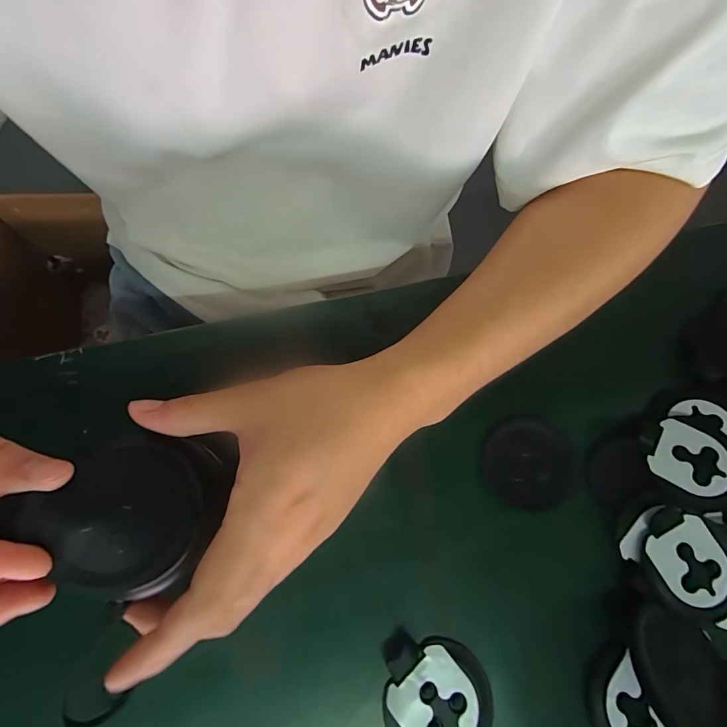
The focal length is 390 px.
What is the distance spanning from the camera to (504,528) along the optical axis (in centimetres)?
24.9

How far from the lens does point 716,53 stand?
17.2 centimetres

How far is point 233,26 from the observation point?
17.8 cm

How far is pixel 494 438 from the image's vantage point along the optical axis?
0.847ft

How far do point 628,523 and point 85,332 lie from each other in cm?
112.9

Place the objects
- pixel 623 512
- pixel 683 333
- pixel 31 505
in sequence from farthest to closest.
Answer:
pixel 683 333 → pixel 623 512 → pixel 31 505

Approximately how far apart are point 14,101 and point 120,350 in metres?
0.161

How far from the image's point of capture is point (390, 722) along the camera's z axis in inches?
8.26

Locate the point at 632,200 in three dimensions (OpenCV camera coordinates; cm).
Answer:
(15.6, -9.4, 22.5)

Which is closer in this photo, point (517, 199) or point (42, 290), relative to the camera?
point (517, 199)

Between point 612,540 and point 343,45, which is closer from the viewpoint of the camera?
point 343,45

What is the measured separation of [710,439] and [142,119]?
0.406 m

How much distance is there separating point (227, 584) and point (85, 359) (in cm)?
17.9

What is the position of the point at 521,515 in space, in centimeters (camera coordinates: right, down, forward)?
(10.2, 9.7, 24.9)

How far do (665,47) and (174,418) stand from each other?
277 mm

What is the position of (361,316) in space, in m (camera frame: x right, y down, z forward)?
(-0.001, -0.034, 0.276)

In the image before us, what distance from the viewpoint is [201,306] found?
1.164 ft

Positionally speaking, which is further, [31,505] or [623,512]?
[623,512]

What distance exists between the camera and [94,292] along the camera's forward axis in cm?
97.8

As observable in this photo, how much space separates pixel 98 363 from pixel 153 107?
0.157m

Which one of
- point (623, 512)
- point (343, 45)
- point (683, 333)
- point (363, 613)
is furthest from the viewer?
point (683, 333)

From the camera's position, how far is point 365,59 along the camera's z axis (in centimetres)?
19.7

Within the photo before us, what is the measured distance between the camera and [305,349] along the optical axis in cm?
28.1
